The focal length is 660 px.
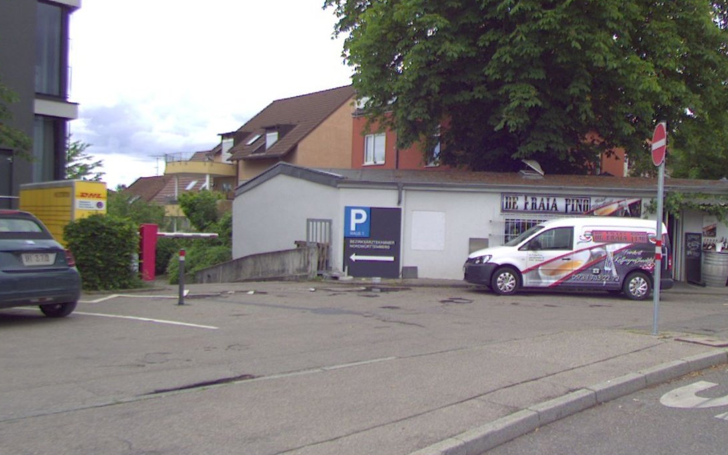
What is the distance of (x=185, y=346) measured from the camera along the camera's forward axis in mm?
7849

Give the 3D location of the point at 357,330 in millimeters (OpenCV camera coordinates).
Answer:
(-75, 1386, 9249)

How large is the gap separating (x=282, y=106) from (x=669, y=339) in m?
41.5

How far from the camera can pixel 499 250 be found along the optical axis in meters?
14.5

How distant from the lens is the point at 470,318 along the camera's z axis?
417 inches

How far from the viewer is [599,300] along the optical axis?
1358 centimetres

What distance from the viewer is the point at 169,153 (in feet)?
146

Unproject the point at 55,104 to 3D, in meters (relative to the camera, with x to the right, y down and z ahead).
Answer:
(-9.69, -3.74, 21.73)

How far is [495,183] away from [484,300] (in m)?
4.95

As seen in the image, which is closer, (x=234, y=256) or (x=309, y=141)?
(x=234, y=256)

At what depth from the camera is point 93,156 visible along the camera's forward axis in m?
40.1

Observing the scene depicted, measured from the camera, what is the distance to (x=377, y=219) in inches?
684

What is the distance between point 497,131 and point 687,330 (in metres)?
12.1

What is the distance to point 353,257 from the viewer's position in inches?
682

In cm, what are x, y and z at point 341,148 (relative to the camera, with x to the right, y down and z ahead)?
(-133, -472, 4106)

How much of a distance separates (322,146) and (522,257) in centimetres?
2690

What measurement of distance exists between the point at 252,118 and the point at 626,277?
126 feet

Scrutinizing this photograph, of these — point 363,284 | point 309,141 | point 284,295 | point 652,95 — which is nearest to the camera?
point 284,295

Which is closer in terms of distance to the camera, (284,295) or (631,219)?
(284,295)

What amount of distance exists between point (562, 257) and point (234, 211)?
11668 mm

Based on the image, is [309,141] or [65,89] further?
[309,141]

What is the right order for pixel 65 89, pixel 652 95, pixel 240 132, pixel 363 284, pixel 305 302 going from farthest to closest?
pixel 240 132
pixel 65 89
pixel 652 95
pixel 363 284
pixel 305 302

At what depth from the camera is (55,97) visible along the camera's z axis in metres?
22.0
